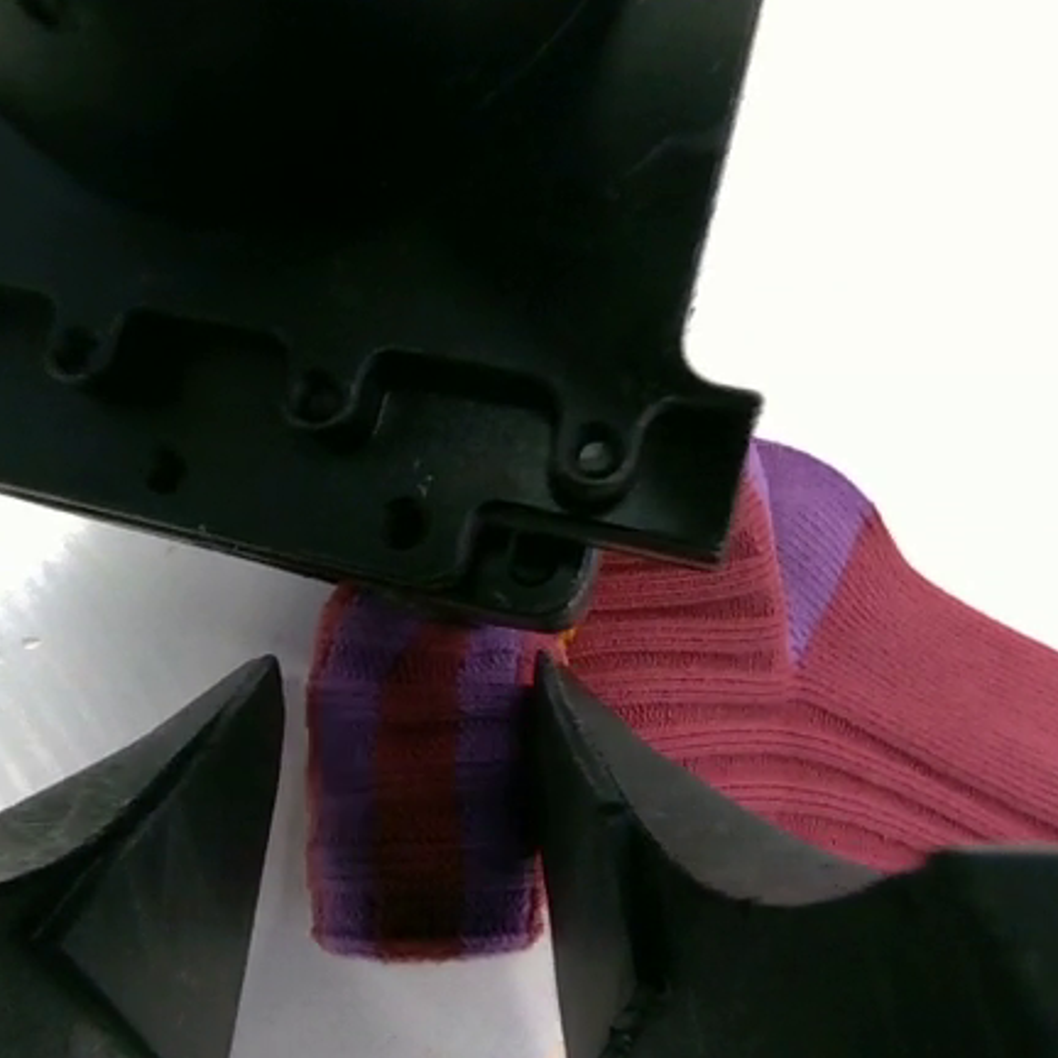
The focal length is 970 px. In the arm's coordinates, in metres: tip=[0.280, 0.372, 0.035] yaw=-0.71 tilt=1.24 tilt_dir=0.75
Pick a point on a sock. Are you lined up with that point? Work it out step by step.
Sock: at (420, 851)
Spot straight below the gripper: (402, 685)
Error right in the image ≈ 0.002 m
Error up in the image ≈ -0.024 m
Image right, in the arm's axes = (cos(yaw), sin(yaw)) = (cos(-0.71), sin(-0.71)) = (0.758, -0.652)
Image up, in the arm's axes = (-sin(yaw), cos(yaw)) = (0.652, 0.758)
Move = error right × image right + error up × image up = 0.002 × (0.758, -0.652) + (-0.024) × (0.652, 0.758) = (-0.014, -0.019) m
New position = tip + move = (0.280, 0.372) + (-0.014, -0.019) = (0.266, 0.353) m
Distance to move = √((-0.014)² + (-0.019)²) = 0.024 m
Lined up (within 0.02 m)? 0.024 ≥ 0.02, so no
